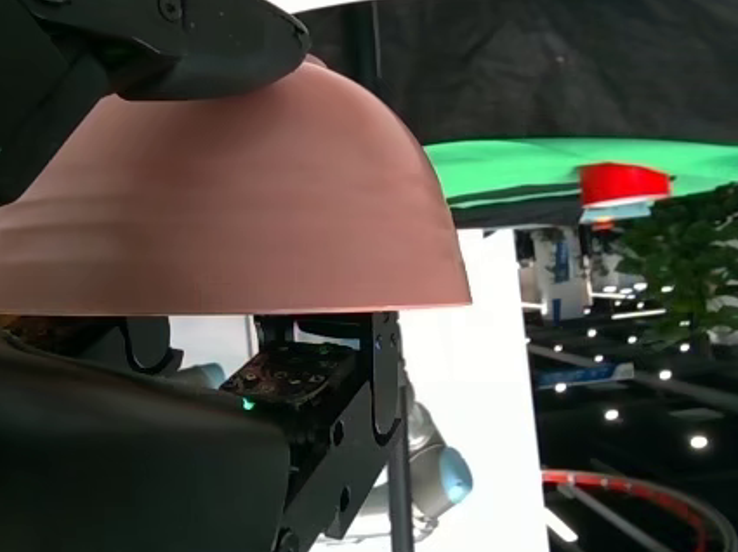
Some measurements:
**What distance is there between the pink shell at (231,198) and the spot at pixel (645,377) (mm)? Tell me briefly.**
Looks like 5679 mm.

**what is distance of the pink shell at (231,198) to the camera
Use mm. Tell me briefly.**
Looks like 108 mm.

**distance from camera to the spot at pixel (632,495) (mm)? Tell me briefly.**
The spot at pixel (632,495) sits about 5107 mm away.

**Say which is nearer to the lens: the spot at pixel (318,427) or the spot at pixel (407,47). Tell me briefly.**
The spot at pixel (318,427) is the nearer one.

